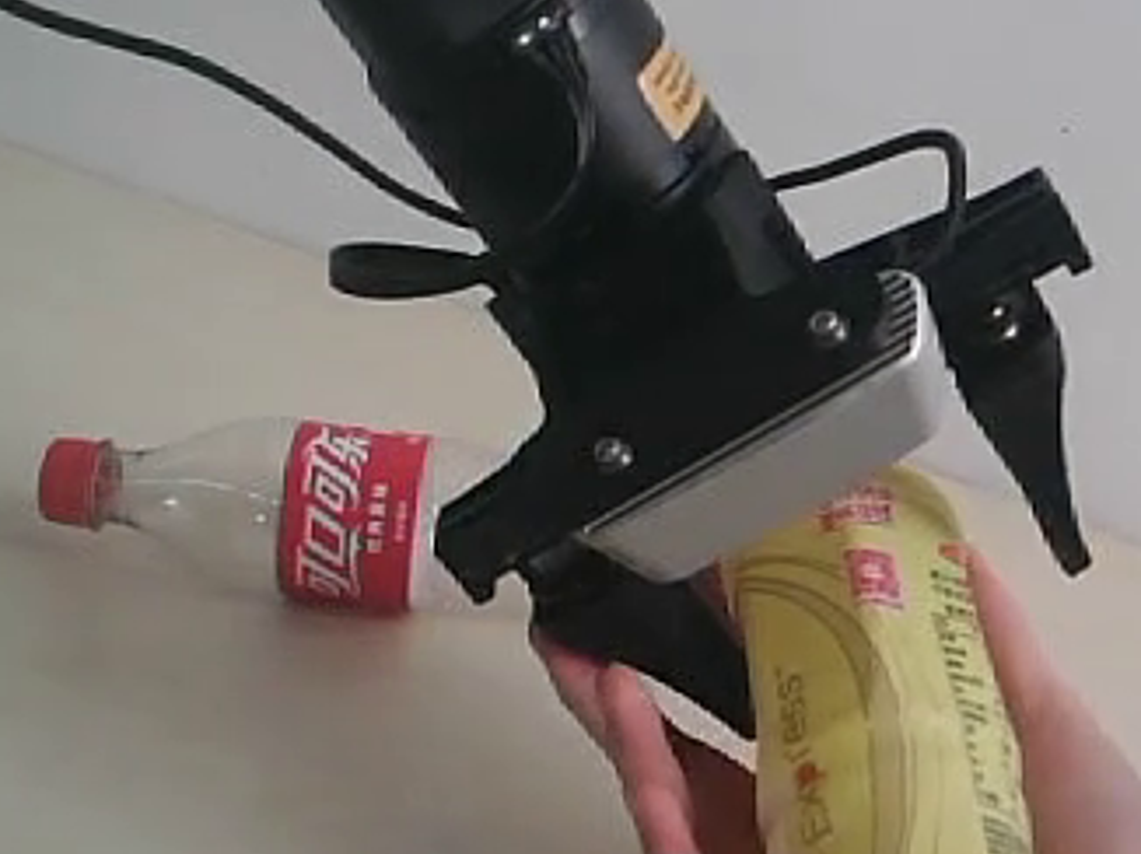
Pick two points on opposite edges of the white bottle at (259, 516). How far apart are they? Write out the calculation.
Real size ≈ 6.1 cm
Edges: (249, 590), (272, 420)
Size in pixels = √((272 - 249)² + (590 - 420)²) = 172 px
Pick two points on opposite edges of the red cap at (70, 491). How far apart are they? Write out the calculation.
Real size ≈ 3.1 cm
Edges: (66, 524), (78, 437)
Size in pixels = √((78 - 66)² + (524 - 437)²) = 88 px
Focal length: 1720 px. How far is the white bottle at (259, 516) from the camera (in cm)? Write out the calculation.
Depth = focal length · real size / size in pixels = 1720 · 6.1 / 172 = 61.0 cm
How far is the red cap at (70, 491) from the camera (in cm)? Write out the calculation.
Depth = focal length · real size / size in pixels = 1720 · 3.1 / 88 = 60.6 cm
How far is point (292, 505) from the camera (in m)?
0.587
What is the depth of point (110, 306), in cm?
80.6
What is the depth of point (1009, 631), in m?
0.388
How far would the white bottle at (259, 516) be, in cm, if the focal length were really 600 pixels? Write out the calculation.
Depth = focal length · real size / size in pixels = 600 · 6.1 / 172 = 21.3 cm
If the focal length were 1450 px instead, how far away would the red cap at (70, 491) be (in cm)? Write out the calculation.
Depth = focal length · real size / size in pixels = 1450 · 3.1 / 88 = 51.1 cm
